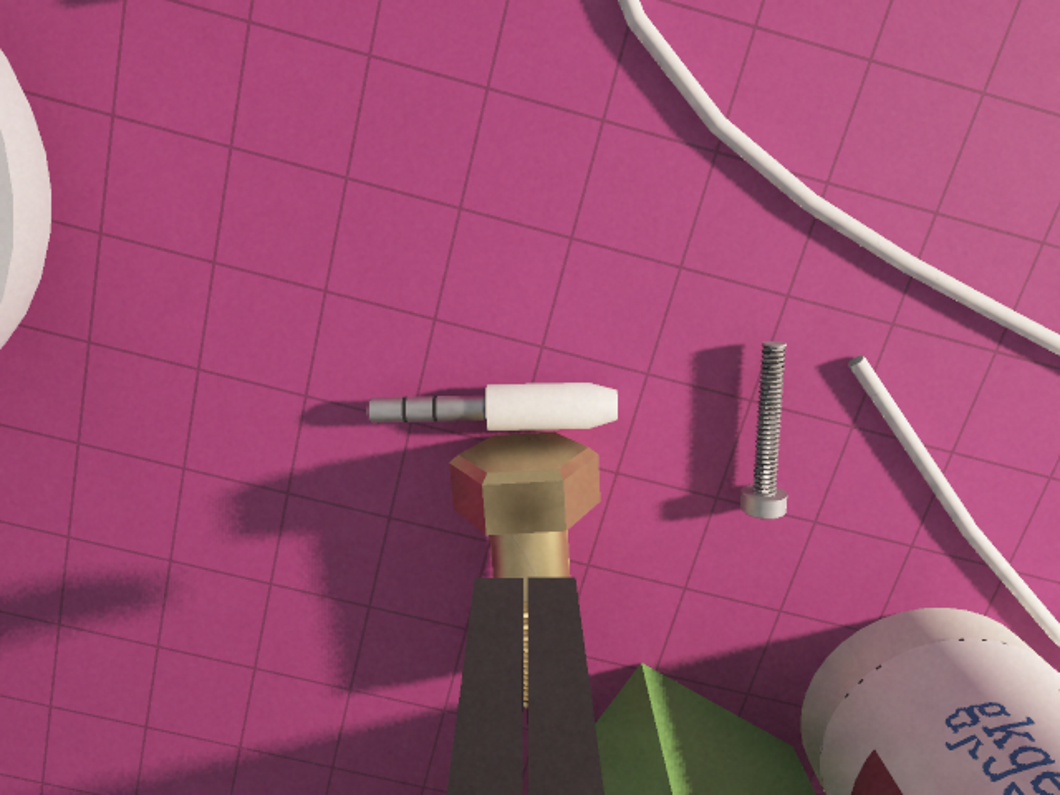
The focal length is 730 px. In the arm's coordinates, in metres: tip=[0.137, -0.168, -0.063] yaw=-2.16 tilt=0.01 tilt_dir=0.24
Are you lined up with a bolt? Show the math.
Bolt: pixel (525, 504)
Going straight down, the gripper lands at: (526, 548)
Offset right in the picture ≈ -0.001 m
Offset up in the picture ≈ 0.014 m
Picture right, in the arm's axes = (cos(yaw), sin(yaw)) = (cos(-2.16), sin(-2.16)) = (-0.556, -0.831)
Picture up, in the arm's axes = (-sin(yaw), cos(yaw)) = (0.831, -0.556)
Move = offset right × picture right + offset up × picture up = -0.001 × (-0.556, -0.831) + 0.014 × (0.831, -0.556) = (0.012, -0.007) m
Target = tip + move = (0.137, -0.168) + (0.012, -0.007) = (0.149, -0.175) m
Distance to move = √(0.012² + (-0.007)²) = 0.014 m
Lined up (within 0.02 m)? 0.014 < 0.02, so yes
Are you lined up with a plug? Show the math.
Plug: pixel (507, 406)
Going straight down, the gripper lands at: (526, 548)
Offset right in the picture ≈ -0.005 m
Offset up in the picture ≈ 0.031 m
Picture right, in the arm's axes = (cos(yaw), sin(yaw)) = (cos(-2.16), sin(-2.16)) = (-0.556, -0.831)
Picture up, in the arm's axes = (-sin(yaw), cos(yaw)) = (0.831, -0.556)
Move = offset right × picture right + offset up × picture up = -0.005 × (-0.556, -0.831) + 0.031 × (0.831, -0.556) = (0.029, -0.013) m
Target = tip + move = (0.137, -0.168) + (0.029, -0.013) = (0.166, -0.181) m
Distance to move = √(0.029² + (-0.013)²) = 0.032 m
Lined up (within 0.02 m)? 0.032 ≥ 0.02, so no
